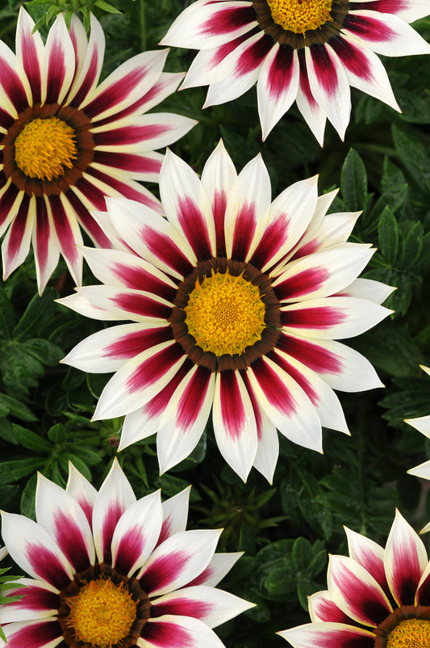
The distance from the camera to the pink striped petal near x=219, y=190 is 0.30 metres.
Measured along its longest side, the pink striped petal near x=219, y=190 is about 0.03 metres.
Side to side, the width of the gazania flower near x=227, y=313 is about 0.08 metres.
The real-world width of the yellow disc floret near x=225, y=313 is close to 0.02 metres.
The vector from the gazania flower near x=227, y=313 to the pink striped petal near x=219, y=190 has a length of 0.03 metres.
